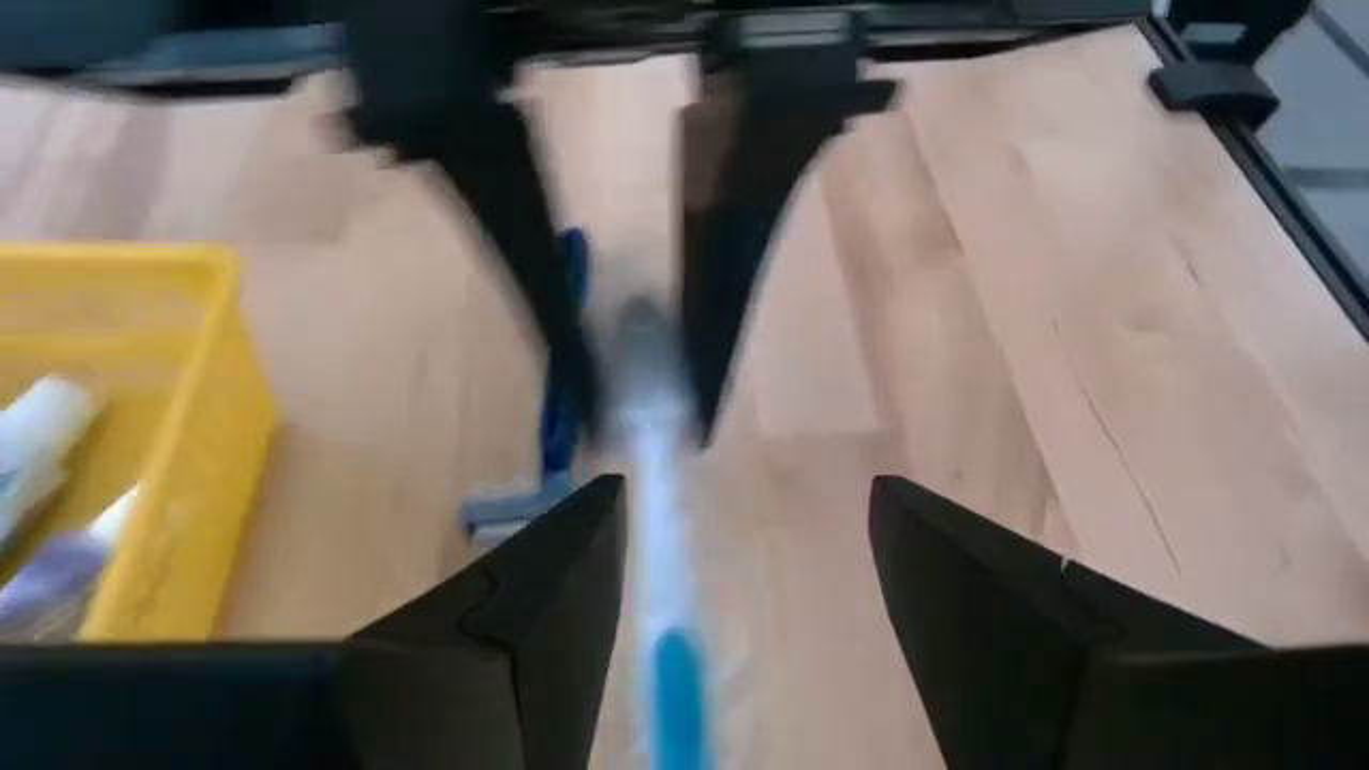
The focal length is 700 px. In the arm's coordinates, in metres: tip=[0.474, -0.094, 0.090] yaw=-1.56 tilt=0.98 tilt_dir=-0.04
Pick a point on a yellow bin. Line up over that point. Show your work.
Yellow bin: pixel (120, 319)
Going straight down, the gripper lands at: (704, 664)
Gap right in the picture ≈ -0.155 m
Gap up in the picture ≈ 0.071 m
Picture right, in the arm's axes = (cos(yaw), sin(yaw)) = (cos(-1.56), sin(-1.56)) = (0.011, -1.000)
Picture up, in the arm's axes = (-sin(yaw), cos(yaw)) = (1.000, 0.011)
Move = gap right × picture right + gap up × picture up = -0.155 × (0.011, -1.000) + 0.071 × (1.000, 0.011) = (0.069, 0.156) m
New position = tip + move = (0.474, -0.094) + (0.069, 0.156) = (0.543, 0.062) m
Distance to move = √(0.069² + 0.156²) = 0.171 m
Lined up to begin with (within 0.02 m)? 0.171 ≥ 0.02, so no
